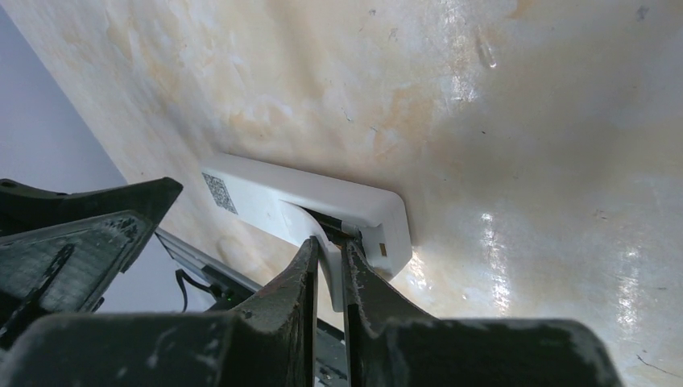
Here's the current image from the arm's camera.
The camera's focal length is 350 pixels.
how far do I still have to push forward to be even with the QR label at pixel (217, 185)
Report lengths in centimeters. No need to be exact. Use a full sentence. To be level with the QR label at pixel (217, 185), the gripper must still advance 6 cm.
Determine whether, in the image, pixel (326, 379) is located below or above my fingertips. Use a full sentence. Pixel (326, 379) appears below the fingertips in the image.
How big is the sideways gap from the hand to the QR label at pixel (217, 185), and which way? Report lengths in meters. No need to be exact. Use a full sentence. I need to move sideways to line up with the QR label at pixel (217, 185), and the move is 0.07 m to the left.
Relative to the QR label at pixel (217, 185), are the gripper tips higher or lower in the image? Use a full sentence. The gripper tips are lower in the image.
